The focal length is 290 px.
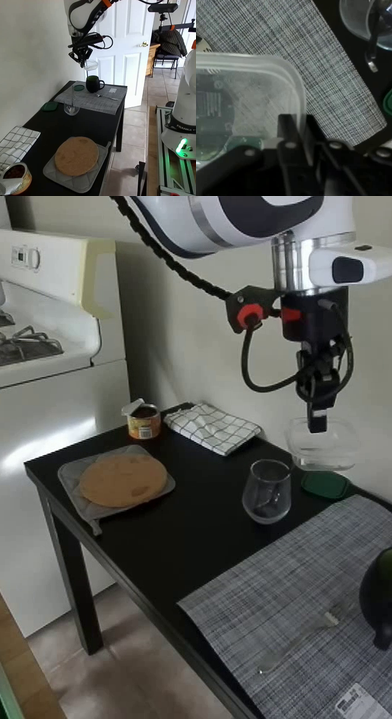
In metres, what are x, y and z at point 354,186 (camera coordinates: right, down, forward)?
(0.019, 0.029, 0.098)

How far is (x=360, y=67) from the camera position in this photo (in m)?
0.440

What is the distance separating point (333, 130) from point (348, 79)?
3.67 inches

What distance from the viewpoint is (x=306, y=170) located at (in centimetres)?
10.4

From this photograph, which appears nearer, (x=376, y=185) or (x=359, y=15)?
(x=376, y=185)

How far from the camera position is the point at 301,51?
1.375ft

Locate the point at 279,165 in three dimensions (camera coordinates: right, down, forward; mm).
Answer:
(-6, 26, 108)

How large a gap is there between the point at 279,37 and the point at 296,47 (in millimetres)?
28

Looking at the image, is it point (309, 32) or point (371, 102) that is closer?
point (309, 32)

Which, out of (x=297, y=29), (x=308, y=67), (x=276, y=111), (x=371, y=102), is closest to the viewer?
(x=276, y=111)

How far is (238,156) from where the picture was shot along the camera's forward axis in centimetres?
11.4

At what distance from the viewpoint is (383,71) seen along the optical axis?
0.446 m

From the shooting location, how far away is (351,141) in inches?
19.81

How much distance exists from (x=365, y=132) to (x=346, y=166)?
39.8cm

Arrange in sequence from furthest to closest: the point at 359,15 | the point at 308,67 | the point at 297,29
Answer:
the point at 308,67 > the point at 297,29 > the point at 359,15

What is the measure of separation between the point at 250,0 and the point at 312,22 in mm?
88

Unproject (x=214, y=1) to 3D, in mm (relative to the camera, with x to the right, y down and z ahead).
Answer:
(-106, -129, 373)

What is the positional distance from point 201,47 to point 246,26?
0.072 metres

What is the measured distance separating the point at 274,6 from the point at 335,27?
0.289 feet

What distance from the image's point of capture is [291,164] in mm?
108

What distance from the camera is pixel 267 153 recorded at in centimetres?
13.0

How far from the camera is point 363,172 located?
0.349 feet
